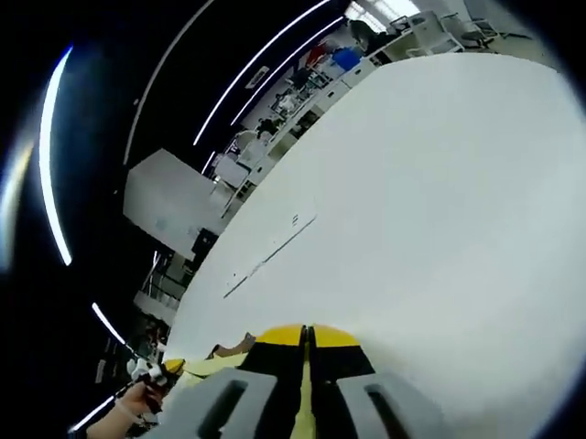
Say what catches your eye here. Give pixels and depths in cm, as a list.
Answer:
- white table [439, 201]: 11.3 cm

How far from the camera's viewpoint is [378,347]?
9.6 cm

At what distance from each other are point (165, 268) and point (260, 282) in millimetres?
6081

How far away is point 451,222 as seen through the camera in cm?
9.9

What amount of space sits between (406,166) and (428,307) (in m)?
0.133

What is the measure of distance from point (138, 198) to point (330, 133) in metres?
3.159

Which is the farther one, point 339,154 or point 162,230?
point 162,230

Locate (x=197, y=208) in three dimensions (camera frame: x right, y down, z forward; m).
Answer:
(-1.566, -0.365, 2.525)

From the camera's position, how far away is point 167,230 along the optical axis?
8.192 ft

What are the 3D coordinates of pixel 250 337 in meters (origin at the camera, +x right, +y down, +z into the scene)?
(-0.062, 0.121, 0.197)

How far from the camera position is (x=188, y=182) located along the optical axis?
2.655 meters

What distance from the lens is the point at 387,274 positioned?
123 mm

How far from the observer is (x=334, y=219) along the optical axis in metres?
0.214

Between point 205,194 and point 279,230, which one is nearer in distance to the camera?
point 279,230

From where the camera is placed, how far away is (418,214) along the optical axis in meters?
0.125

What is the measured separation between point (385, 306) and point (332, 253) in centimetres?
8.3

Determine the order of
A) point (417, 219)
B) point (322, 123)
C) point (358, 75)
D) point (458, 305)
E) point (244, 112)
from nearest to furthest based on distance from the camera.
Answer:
point (458, 305) → point (417, 219) → point (322, 123) → point (358, 75) → point (244, 112)

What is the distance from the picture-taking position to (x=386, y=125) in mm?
232
